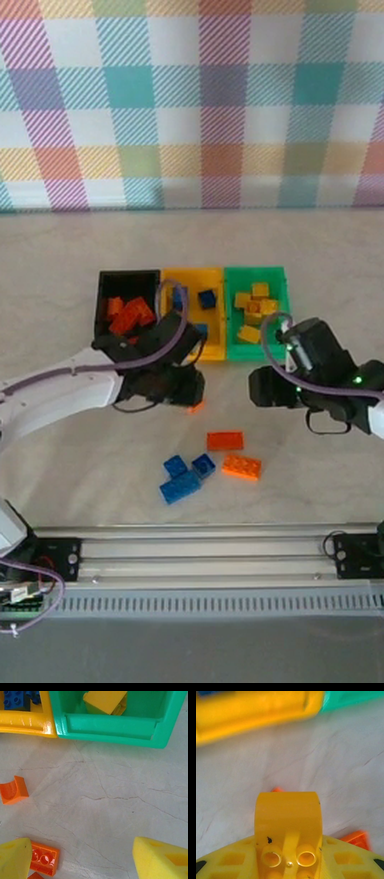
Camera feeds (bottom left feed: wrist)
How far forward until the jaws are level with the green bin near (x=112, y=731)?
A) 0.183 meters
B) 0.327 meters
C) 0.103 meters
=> C) 0.103 meters
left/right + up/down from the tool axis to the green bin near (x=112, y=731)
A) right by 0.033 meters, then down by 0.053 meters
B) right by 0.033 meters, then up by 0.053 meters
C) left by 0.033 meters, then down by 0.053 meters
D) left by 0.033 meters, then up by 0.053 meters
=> B) right by 0.033 meters, then up by 0.053 meters
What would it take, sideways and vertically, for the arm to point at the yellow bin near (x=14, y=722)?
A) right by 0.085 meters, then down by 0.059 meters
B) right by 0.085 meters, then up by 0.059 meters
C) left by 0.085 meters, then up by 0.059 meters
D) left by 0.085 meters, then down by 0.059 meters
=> C) left by 0.085 meters, then up by 0.059 meters
